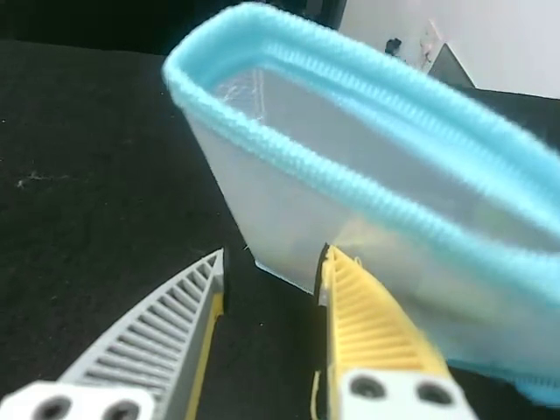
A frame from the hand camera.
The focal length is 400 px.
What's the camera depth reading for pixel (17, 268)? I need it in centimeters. 27.7 cm
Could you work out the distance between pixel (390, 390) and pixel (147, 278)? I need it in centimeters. 23.7 cm
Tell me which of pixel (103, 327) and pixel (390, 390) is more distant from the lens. pixel (103, 327)
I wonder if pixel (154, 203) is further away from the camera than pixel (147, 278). yes
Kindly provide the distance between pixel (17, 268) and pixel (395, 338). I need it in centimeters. 27.7 cm
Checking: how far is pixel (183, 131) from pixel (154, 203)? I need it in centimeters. 10.1 cm
